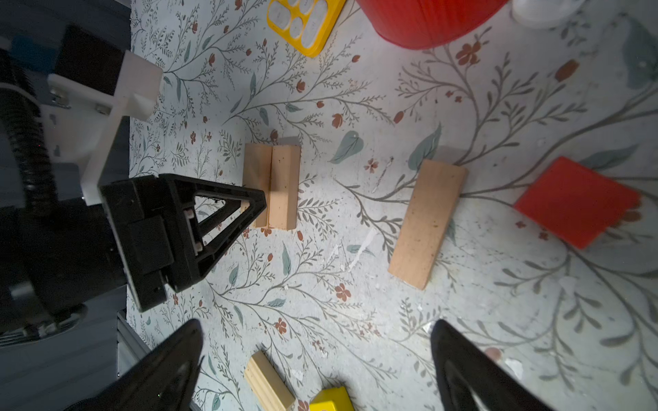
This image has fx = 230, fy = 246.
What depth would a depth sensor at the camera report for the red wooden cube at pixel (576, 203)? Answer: 10.7 cm
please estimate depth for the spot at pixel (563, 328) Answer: 11.9 cm
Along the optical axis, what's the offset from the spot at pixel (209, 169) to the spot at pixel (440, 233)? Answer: -17.8 cm
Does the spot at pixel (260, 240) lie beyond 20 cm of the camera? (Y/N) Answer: Y
